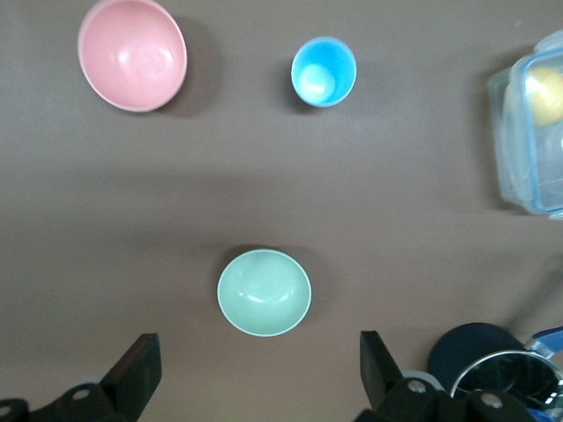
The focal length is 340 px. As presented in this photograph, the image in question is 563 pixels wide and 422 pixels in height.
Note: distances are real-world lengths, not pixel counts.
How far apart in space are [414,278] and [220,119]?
386 millimetres

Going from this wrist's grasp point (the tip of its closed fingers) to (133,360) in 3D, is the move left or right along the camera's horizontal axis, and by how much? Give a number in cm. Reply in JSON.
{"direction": "left", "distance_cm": 4.4}

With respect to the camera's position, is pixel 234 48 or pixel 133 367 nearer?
pixel 133 367

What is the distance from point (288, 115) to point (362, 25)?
15.8 cm

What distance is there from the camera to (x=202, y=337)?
56.4 centimetres

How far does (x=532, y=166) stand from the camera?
17.03 inches

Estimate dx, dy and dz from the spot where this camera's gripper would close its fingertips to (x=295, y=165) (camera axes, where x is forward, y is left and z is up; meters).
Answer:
(0.339, -0.028, 0.129)

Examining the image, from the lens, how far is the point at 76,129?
49.4 centimetres

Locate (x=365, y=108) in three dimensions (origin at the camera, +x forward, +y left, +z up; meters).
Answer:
(0.485, -0.117, 0.148)

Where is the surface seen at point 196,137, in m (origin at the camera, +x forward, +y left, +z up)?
(0.495, 0.127, 0.109)

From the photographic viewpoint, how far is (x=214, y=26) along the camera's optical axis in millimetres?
464

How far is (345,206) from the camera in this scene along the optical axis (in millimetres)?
515

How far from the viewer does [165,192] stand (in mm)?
513

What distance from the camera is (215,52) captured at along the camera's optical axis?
0.470 metres

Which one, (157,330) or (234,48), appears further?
(157,330)

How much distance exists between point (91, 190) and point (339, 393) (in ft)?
1.725

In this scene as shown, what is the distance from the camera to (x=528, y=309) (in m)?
0.549

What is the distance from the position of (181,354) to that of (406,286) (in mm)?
389

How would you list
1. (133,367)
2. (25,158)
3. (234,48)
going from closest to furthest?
(133,367) → (234,48) → (25,158)

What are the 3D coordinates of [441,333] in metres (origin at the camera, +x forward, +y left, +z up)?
(0.559, -0.260, -0.201)

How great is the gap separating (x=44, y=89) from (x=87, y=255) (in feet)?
0.828

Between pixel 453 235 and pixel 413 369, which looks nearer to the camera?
pixel 453 235

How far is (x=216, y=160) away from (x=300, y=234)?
0.168 metres

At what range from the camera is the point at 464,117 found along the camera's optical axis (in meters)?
0.487

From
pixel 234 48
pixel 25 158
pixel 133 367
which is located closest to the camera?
pixel 133 367

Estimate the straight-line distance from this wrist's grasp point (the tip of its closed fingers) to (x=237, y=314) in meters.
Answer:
0.374

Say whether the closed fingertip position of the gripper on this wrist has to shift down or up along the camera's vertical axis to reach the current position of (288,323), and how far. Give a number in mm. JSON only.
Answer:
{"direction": "down", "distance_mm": 108}
